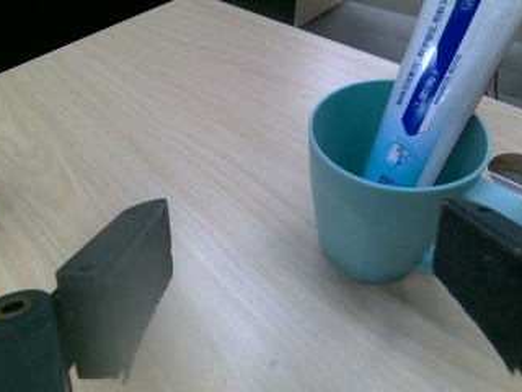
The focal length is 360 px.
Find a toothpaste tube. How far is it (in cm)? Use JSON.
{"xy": [465, 30], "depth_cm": 15.6}
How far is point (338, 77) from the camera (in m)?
0.391
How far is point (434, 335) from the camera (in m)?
0.206
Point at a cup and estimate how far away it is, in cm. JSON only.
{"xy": [377, 219], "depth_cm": 17.0}
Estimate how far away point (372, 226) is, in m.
0.175
